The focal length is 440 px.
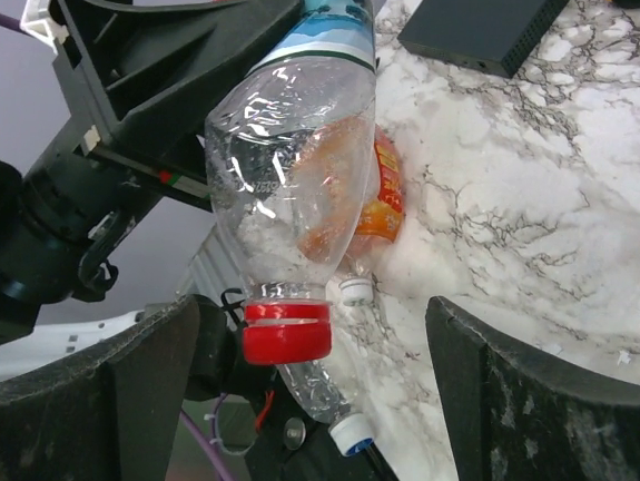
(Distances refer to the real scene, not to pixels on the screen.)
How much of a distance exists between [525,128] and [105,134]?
333 mm

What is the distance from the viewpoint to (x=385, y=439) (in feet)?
1.164

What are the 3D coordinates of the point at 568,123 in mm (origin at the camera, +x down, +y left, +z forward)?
(-94, -198, 343)

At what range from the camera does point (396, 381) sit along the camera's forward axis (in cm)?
36.7

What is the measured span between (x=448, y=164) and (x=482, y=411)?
348 millimetres

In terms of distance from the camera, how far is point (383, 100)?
0.518 metres

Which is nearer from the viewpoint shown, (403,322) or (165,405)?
(165,405)

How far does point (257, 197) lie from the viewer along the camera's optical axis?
14.5 centimetres

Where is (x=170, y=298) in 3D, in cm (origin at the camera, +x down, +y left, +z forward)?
(9.8, 25.0, 73.1)

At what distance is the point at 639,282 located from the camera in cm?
26.9

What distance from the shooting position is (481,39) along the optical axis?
0.408 meters

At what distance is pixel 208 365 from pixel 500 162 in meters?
0.311

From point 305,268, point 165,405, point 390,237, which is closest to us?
point 165,405

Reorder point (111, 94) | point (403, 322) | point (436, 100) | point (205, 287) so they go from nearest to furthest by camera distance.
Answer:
point (111, 94), point (403, 322), point (436, 100), point (205, 287)

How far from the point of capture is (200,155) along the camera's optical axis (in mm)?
200

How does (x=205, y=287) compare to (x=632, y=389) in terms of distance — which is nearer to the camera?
(x=632, y=389)

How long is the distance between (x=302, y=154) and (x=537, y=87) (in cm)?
32.1

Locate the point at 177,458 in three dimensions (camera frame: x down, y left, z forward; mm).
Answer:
(277, 181, 547)

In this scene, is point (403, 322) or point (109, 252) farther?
point (403, 322)

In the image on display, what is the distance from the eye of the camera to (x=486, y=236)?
1.173 ft

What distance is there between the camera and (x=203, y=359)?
0.382 m

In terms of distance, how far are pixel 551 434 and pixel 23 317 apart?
278mm

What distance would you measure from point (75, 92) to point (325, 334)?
0.145 meters
